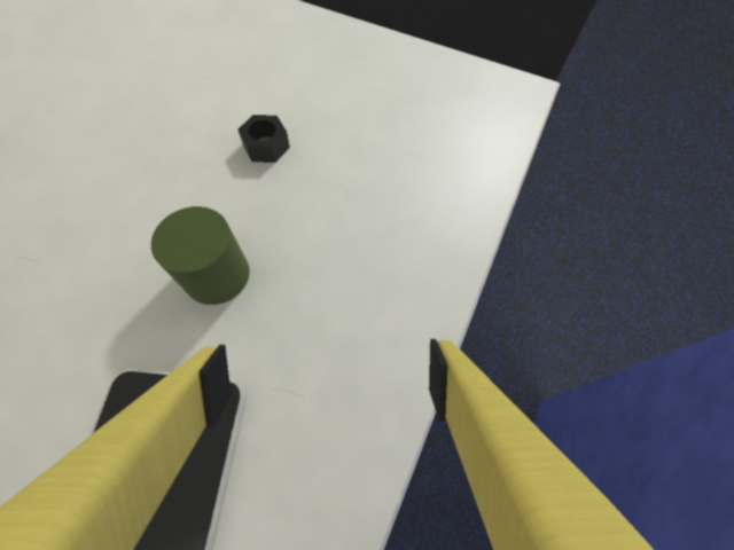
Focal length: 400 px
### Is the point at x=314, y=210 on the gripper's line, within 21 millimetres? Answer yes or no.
no

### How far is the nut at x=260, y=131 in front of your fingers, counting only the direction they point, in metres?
0.218 metres

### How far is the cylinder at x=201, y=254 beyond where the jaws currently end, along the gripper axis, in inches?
4.0 inches

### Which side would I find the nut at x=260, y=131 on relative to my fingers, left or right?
left

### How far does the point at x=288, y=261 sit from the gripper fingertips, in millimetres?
154 millimetres

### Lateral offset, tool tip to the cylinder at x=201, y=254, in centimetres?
left: 7.6 centimetres

